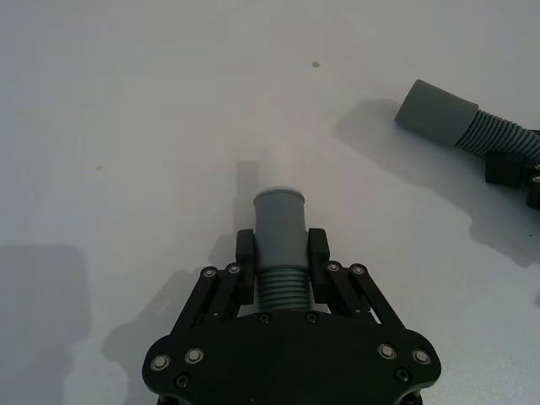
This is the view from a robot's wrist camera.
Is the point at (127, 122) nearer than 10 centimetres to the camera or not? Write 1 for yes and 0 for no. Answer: 0
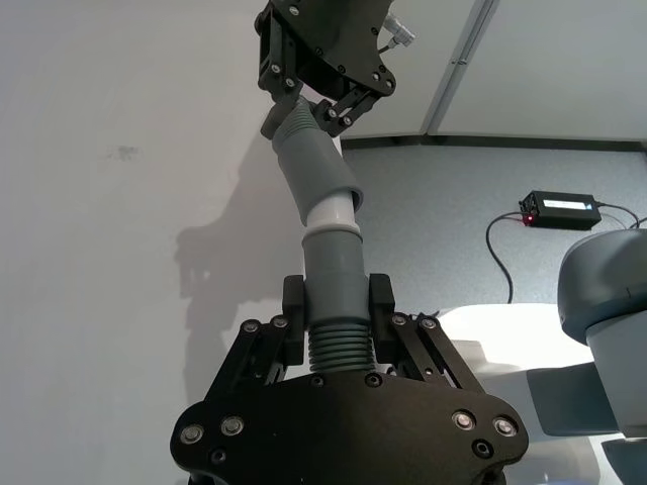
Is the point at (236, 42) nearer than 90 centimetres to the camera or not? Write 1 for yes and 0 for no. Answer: 1
